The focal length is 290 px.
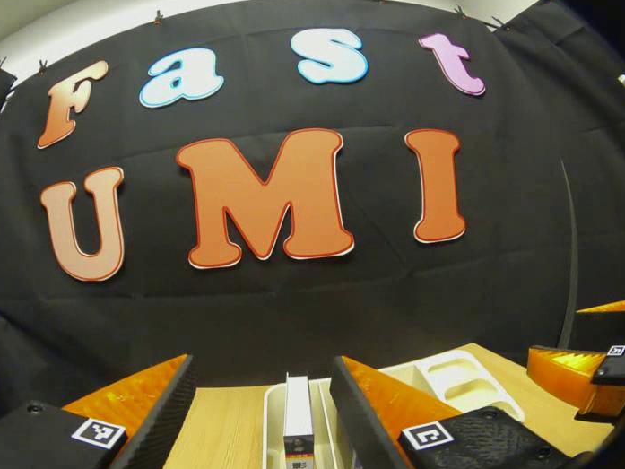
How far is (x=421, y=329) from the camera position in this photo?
2.084 feet

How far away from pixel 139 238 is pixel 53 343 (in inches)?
17.76

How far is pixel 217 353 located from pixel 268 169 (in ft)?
1.538

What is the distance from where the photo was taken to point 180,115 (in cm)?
54.0

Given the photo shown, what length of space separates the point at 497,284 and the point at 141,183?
0.903 meters

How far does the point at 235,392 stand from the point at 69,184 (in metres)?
0.706

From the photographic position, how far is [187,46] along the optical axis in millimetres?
547

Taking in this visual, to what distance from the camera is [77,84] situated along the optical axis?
1.660 feet

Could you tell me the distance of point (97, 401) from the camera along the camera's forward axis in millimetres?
70

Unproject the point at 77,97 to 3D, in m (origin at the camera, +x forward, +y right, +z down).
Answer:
(0.503, -0.616, -0.455)

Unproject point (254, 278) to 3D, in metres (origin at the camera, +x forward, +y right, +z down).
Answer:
(0.581, -0.120, 0.104)

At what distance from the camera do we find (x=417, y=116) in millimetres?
605

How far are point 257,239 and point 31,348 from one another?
772 mm

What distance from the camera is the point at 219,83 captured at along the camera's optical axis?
0.548 metres

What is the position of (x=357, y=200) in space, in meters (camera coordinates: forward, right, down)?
(0.589, 0.095, -0.080)

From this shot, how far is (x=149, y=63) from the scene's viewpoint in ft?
1.770

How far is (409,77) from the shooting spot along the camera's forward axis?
60.3cm

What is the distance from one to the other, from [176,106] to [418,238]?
63.6 centimetres
